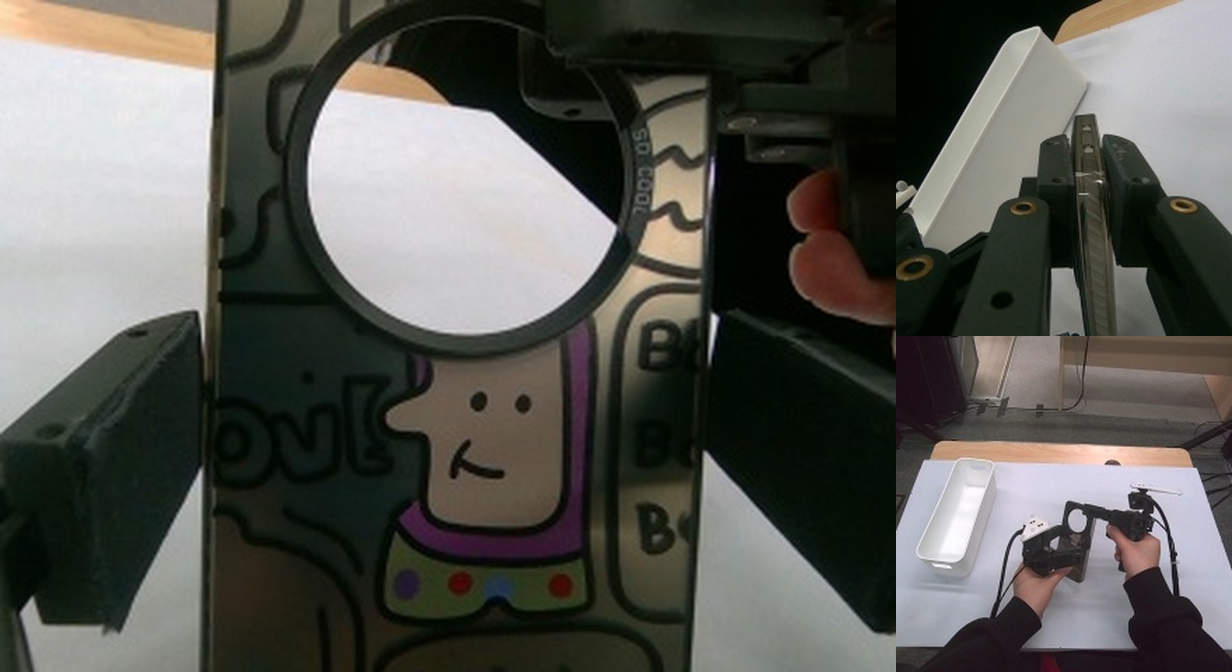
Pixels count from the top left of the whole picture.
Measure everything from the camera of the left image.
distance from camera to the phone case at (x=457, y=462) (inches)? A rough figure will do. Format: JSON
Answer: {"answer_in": 4}
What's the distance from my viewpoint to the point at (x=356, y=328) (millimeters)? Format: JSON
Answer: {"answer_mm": 94}
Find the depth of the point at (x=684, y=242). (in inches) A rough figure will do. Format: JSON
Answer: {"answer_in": 4}
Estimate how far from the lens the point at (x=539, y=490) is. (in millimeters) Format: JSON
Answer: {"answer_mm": 98}
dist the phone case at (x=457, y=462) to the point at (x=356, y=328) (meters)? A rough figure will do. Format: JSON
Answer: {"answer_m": 0.03}
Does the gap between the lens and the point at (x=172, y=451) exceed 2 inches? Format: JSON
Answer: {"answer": true}
